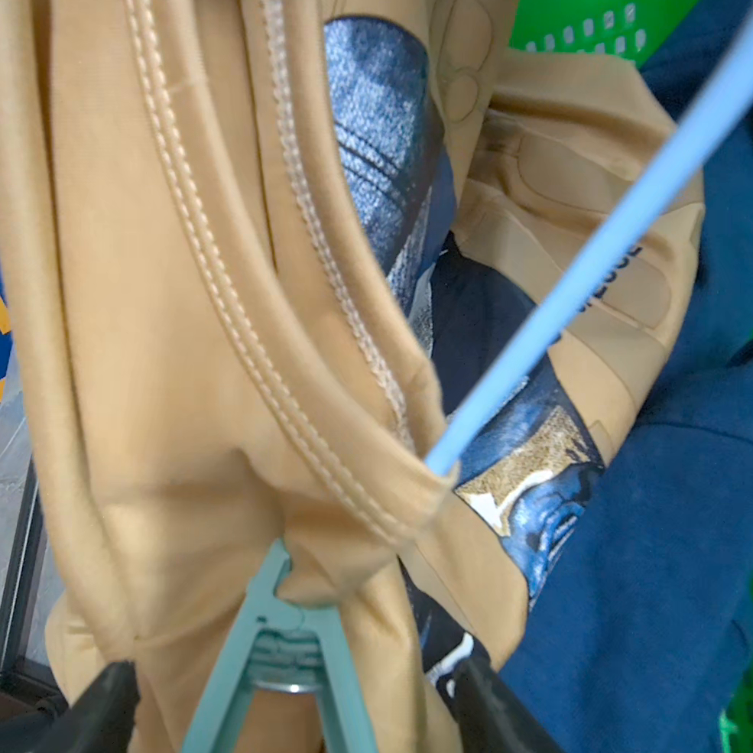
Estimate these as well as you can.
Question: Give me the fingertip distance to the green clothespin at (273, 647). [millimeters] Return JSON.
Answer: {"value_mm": 11}

